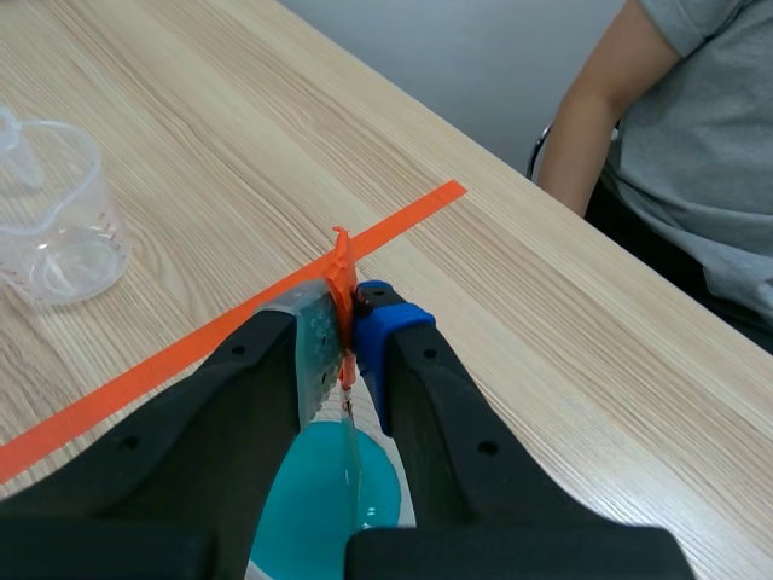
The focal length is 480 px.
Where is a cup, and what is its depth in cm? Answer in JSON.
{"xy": [65, 248], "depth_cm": 26.6}
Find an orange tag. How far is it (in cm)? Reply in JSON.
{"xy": [339, 274], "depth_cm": 12.1}
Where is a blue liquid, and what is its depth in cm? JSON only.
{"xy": [304, 528], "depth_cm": 23.2}
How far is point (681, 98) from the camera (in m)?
0.582
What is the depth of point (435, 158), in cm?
45.8
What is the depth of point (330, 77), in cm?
51.3
